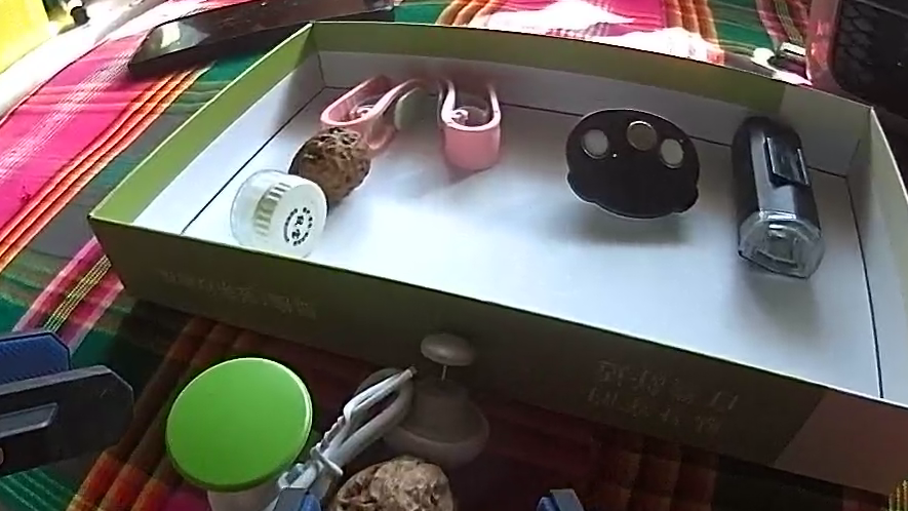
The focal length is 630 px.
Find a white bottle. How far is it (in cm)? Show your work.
Pixel: (279, 214)
Opposite edges: (231, 202), (325, 221)
Size in pixels = √((325 - 231)² + (221 - 202)²) = 96 px
Real size ≈ 3.0 cm
Distance = focal length × real size / size in pixels = 630 × 3.0 / 96 = 19.7 cm
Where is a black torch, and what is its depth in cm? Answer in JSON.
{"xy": [777, 199], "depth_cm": 17.2}
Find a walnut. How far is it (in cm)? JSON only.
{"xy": [330, 163], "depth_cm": 20.0}
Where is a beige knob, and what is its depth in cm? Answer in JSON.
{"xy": [443, 425], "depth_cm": 14.0}
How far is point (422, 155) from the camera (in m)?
0.232
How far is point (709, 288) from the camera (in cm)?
17.8
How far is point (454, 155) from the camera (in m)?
0.221
